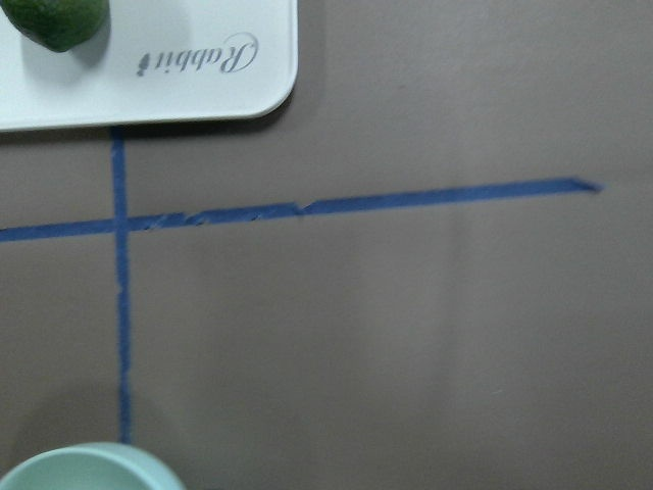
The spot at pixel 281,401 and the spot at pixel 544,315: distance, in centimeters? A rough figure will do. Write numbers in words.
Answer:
Eighteen centimetres.
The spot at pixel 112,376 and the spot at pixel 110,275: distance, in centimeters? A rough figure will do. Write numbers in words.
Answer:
Seven centimetres.
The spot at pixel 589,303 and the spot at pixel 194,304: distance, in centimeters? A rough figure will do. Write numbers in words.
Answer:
Twenty-six centimetres.
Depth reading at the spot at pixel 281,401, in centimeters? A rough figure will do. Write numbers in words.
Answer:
Thirty-two centimetres.
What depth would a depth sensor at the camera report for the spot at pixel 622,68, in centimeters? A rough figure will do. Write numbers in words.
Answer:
Thirty centimetres.
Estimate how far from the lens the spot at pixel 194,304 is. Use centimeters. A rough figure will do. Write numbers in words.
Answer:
Thirty-three centimetres.
